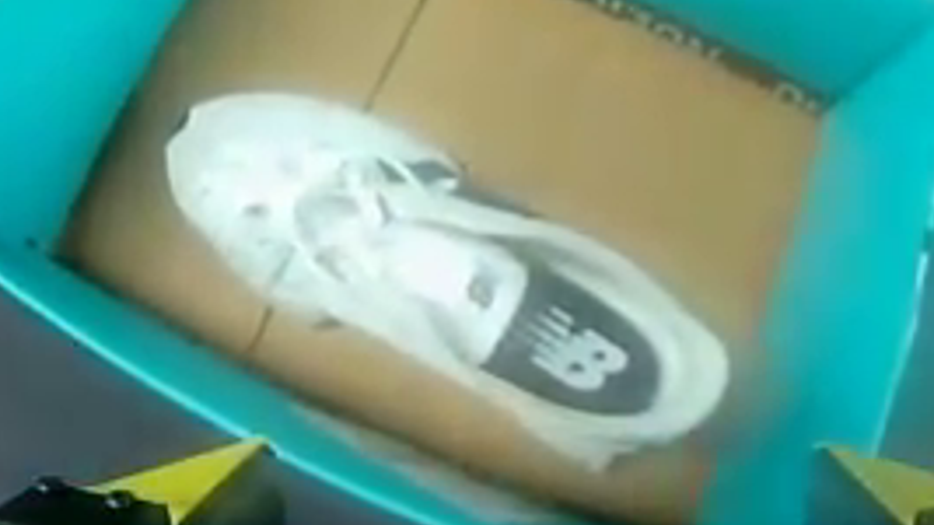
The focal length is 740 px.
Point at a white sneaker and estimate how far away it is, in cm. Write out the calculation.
Location: (334, 211)
Endpoints: (402, 351), (481, 199)
Span in pixels = √((481 − 402)² + (351 − 199)²) = 171 px
Actual span ≈ 7.2 cm
Distance from the camera = focal length × actual span ÷ span in pixels = 740 × 7.2 ÷ 171 = 31.2 cm
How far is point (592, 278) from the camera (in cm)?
33.5
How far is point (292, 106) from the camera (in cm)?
35.7
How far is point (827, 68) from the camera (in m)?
0.40
